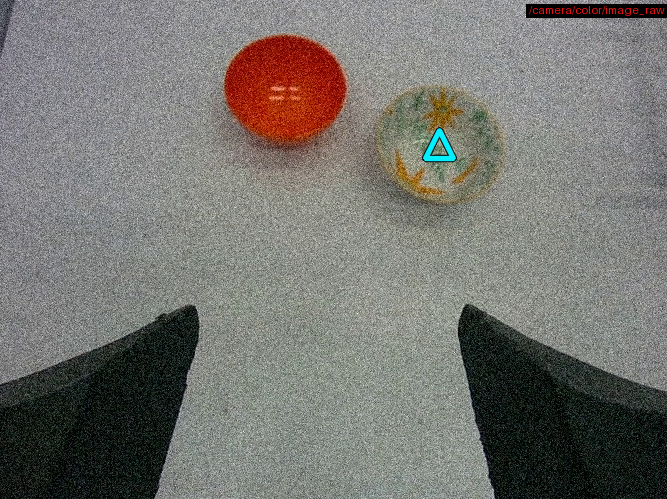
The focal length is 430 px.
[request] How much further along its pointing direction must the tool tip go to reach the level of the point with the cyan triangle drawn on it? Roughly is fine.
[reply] about 0.31 m
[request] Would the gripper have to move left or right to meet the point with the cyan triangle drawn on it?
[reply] right
